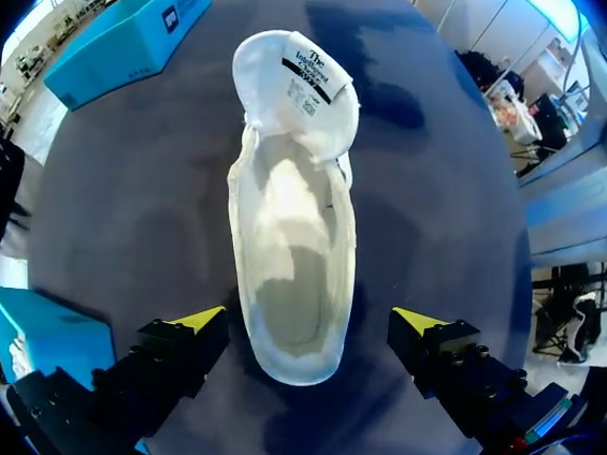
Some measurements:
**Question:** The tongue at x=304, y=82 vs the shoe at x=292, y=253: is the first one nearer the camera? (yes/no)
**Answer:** yes

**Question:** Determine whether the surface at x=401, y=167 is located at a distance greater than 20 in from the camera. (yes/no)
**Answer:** no

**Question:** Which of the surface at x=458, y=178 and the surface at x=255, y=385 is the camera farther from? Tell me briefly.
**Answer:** It's the surface at x=458, y=178.

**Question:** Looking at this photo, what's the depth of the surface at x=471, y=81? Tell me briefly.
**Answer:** Estimated at 12.7 in.

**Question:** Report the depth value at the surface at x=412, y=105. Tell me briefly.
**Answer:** The surface at x=412, y=105 sits about 11.0 in away.

